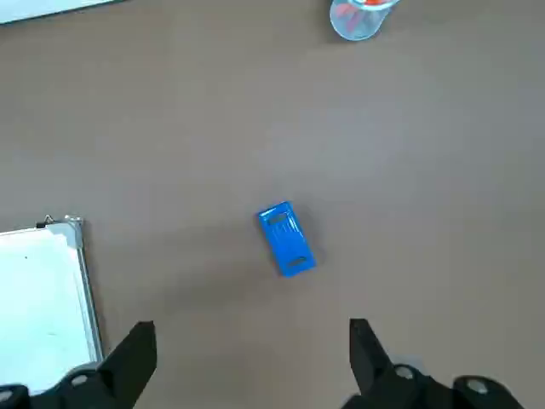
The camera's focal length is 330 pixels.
The breadth of the blue eraser seen at (281, 226) is about 5.2 cm.
The physical length of the blue eraser seen at (281, 226) comes to roughly 10.7 cm.
